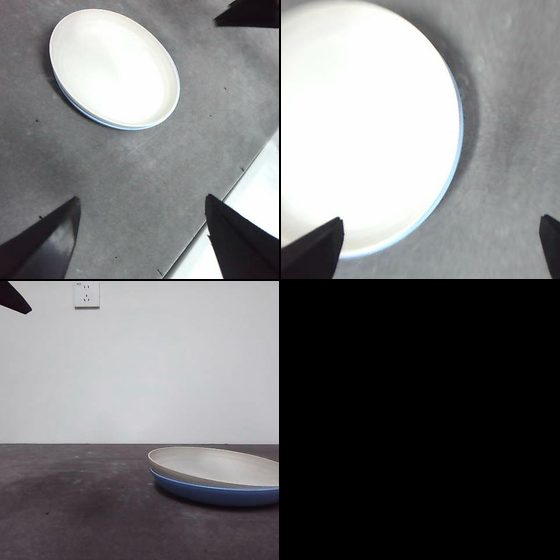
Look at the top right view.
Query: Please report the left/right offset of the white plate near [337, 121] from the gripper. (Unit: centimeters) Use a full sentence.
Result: The lateral move that lines the hand up with the white plate near [337, 121] is 9.3 cm left.
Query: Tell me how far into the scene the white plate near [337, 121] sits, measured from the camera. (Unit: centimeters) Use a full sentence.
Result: The white plate near [337, 121] has a depth from the camera of 27.5 cm.
